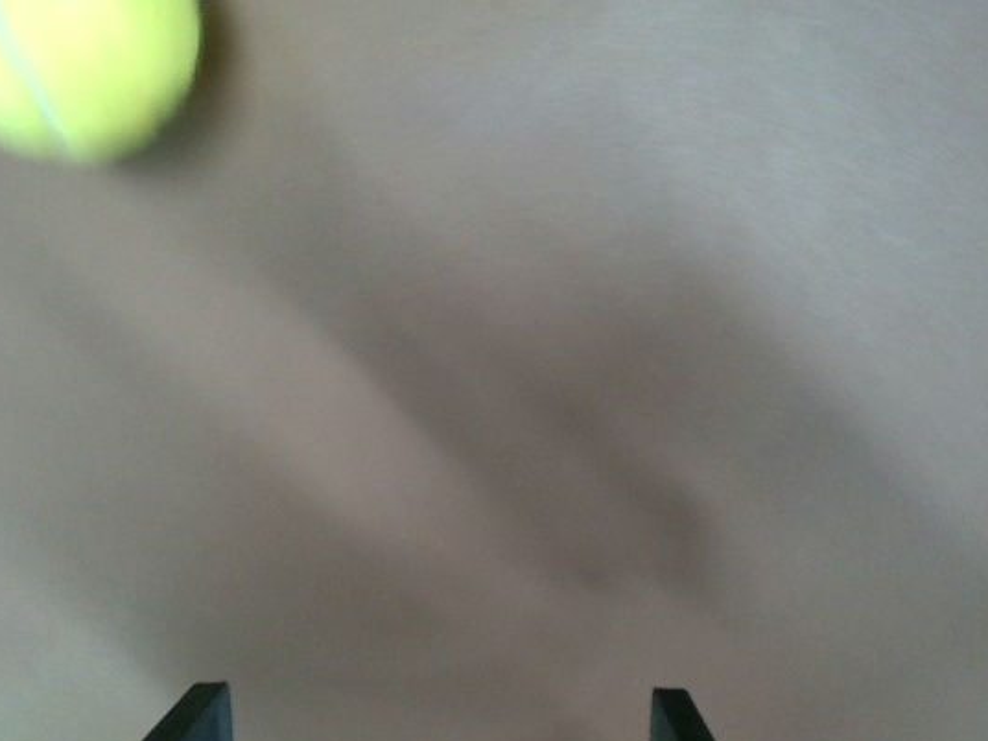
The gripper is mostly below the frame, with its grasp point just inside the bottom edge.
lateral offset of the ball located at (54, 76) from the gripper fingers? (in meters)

0.092 m left.

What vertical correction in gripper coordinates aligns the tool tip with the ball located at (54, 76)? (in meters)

0.145 m up.

